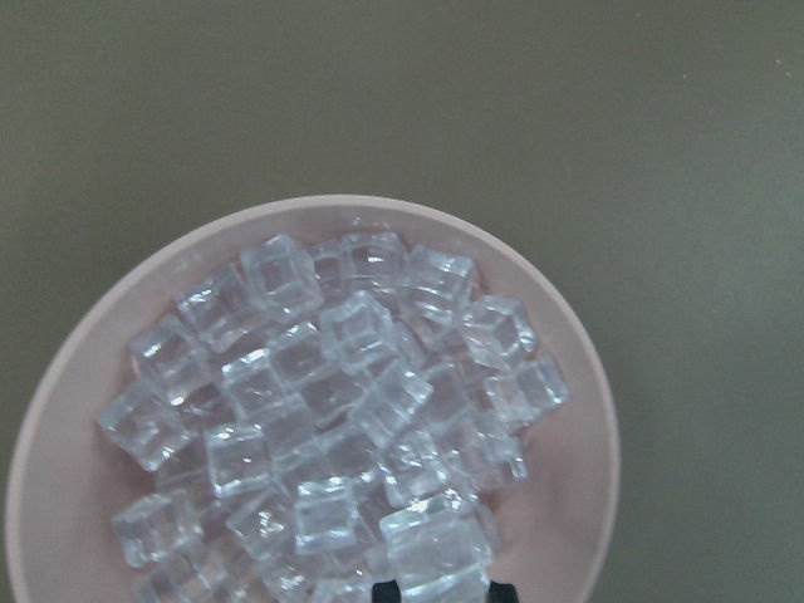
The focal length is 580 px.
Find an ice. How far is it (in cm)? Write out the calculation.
Pixel: (141, 423)
Opposite edges: (118, 397), (169, 456)
Size in the image = sqrt((169 - 118)**2 + (456 - 397)**2) = 78 px
Physical size ~ 2.8 cm
Distance = focal length * physical size / size in the image = 580 * 2.8 / 78 = 20.8 cm
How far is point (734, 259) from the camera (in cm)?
33.4
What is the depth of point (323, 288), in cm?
21.6
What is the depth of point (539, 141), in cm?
30.3
